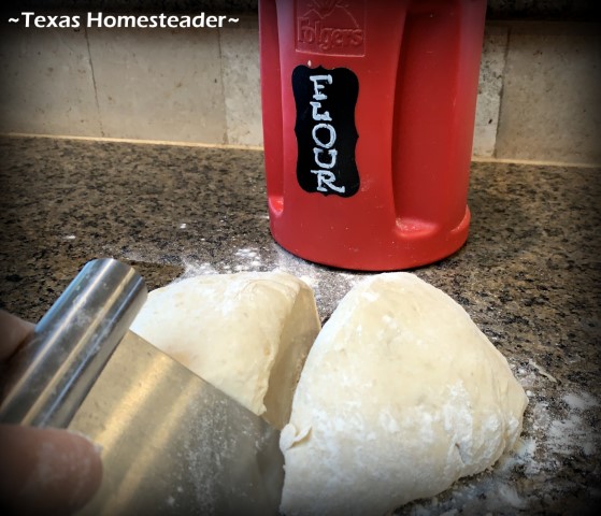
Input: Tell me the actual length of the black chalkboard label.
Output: ~8.7 centimeters.
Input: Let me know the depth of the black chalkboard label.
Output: ~65.4 centimeters.
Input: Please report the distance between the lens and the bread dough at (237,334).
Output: ~53.4 centimeters.
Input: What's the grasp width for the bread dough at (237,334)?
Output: ~9.6 centimeters.
